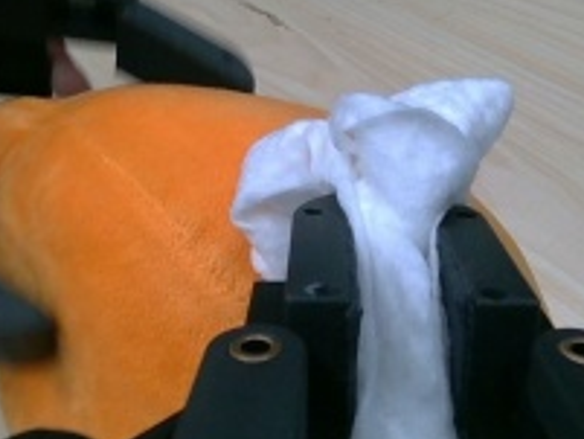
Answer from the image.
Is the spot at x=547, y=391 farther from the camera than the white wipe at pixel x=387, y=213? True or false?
false
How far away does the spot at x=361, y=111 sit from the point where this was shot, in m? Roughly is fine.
I'd say 0.10m.
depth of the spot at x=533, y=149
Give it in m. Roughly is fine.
Somewhere near 0.26m.
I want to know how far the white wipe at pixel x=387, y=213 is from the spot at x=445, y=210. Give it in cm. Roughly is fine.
About 1cm.
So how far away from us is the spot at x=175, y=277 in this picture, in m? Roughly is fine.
It's about 0.10m away.
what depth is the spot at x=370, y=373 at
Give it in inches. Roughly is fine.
Depth: 3in.
